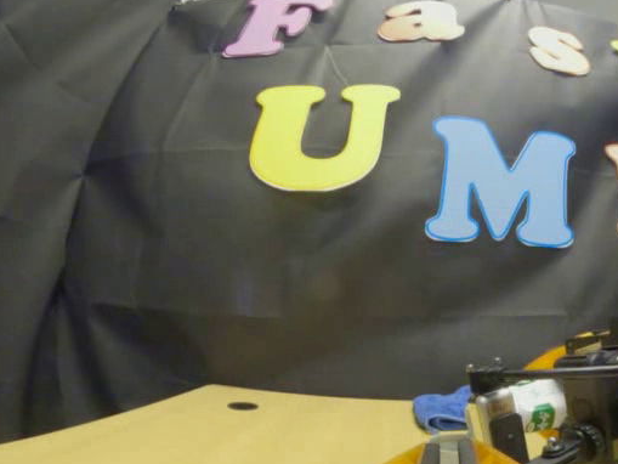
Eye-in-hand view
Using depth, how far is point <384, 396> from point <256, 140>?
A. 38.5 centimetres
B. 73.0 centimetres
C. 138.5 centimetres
B
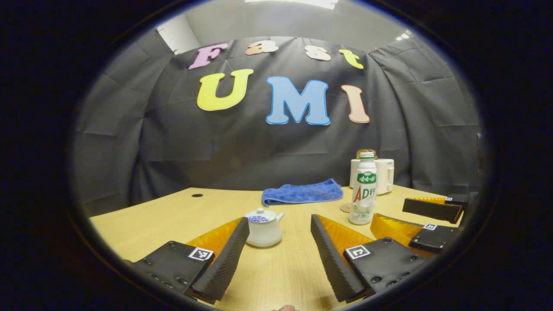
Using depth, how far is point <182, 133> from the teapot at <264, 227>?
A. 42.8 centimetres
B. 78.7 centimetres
B
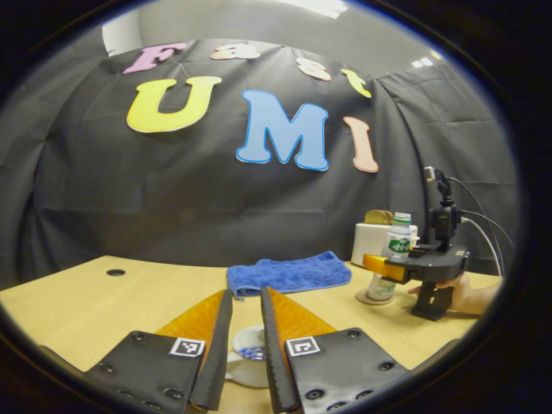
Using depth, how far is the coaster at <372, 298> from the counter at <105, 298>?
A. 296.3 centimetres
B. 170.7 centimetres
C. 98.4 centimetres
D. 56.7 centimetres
D
